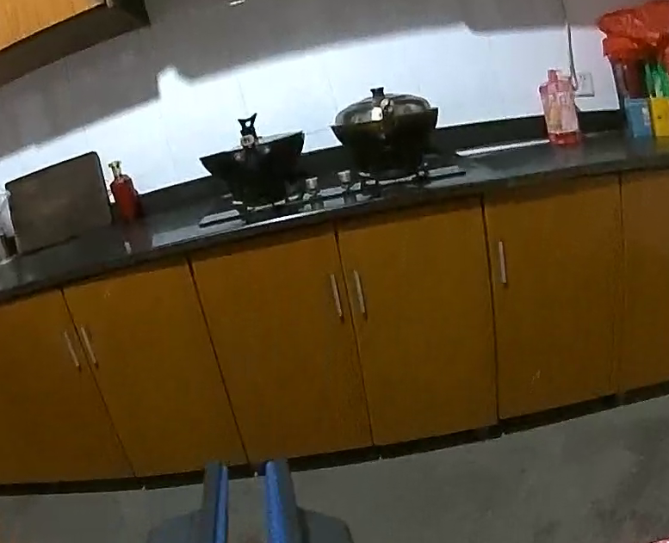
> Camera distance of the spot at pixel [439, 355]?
1.401 metres
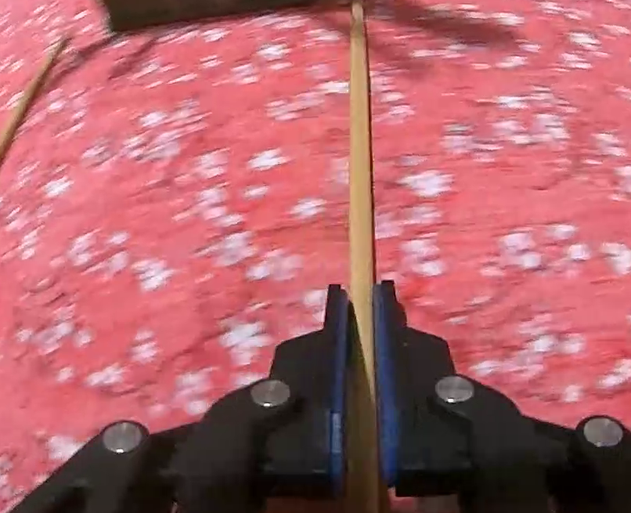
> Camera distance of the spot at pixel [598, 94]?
0.160 metres
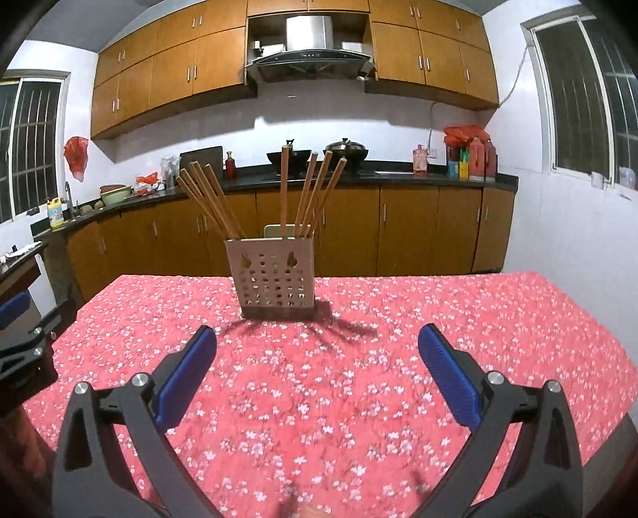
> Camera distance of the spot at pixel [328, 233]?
1.522 metres
